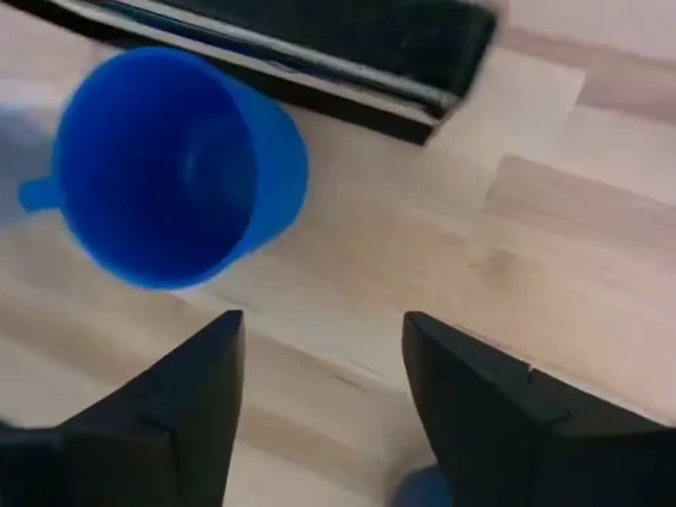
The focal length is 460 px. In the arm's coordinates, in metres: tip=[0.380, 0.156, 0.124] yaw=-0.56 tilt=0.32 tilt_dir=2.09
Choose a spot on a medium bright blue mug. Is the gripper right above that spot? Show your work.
Medium bright blue mug: at (173, 188)
Where the gripper would land: (389, 237)
Offset right in the image ≈ -0.112 m
Offset up in the image ≈ 0.026 m
Image right, in the arm's axes = (cos(yaw), sin(yaw)) = (cos(-0.56), sin(-0.56)) = (0.847, -0.531)
Image up, in the arm's axes = (-sin(yaw), cos(yaw)) = (0.531, 0.847)
Move = offset right × image right + offset up × image up = -0.112 × (0.847, -0.531) + 0.026 × (0.531, 0.847) = (-0.081, 0.081) m
Target = tip + move = (0.380, 0.156) + (-0.081, 0.081) = (0.299, 0.237) m
Distance to move = √((-0.081)² + 0.081²) = 0.115 m
Lined up (within 0.02 m)? 0.115 ≥ 0.02, so no
